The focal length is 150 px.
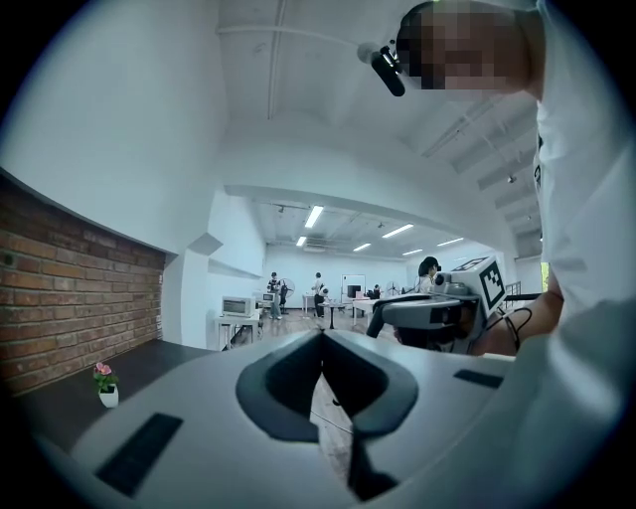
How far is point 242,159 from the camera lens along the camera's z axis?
130.6cm

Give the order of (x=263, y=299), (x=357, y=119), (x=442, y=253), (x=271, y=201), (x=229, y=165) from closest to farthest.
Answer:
1. (x=229, y=165)
2. (x=357, y=119)
3. (x=271, y=201)
4. (x=263, y=299)
5. (x=442, y=253)

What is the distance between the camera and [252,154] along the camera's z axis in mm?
1339

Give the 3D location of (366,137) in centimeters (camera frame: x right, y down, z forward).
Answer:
(70.3, -167.9, 177.8)

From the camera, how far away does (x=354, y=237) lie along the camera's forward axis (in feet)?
15.900

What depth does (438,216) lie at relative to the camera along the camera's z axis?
6.188 feet

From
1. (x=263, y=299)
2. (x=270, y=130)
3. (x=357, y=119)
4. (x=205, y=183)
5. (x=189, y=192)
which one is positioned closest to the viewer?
(x=189, y=192)

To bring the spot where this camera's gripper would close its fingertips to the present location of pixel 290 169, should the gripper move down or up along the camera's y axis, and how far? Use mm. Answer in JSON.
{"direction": "up", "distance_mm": 930}

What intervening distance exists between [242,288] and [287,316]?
6.070 feet

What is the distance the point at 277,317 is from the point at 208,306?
9.036 ft

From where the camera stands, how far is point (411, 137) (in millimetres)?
1809

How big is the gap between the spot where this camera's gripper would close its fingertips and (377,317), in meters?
0.101

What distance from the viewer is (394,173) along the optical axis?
1.776 meters

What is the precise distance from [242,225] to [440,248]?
6095mm

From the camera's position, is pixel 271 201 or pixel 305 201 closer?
pixel 305 201

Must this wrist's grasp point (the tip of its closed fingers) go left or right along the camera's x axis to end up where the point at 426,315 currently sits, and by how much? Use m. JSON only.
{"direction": "right", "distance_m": 0.121}

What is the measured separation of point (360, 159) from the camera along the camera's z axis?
1.665 meters

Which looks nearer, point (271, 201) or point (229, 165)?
point (229, 165)

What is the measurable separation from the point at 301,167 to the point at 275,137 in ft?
1.727

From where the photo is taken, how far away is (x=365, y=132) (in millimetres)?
1798

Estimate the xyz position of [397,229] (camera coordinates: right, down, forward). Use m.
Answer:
(2.293, -0.726, 3.983)

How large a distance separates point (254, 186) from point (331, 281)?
4.104m

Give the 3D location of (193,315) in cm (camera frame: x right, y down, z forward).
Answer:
(-107.6, 53.4, 103.0)

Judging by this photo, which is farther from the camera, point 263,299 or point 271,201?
point 263,299

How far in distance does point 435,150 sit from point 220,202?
325.2 centimetres

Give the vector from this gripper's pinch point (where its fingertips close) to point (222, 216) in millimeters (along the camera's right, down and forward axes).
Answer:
(-920, -420, 1168)

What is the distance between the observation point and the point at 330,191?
1481mm
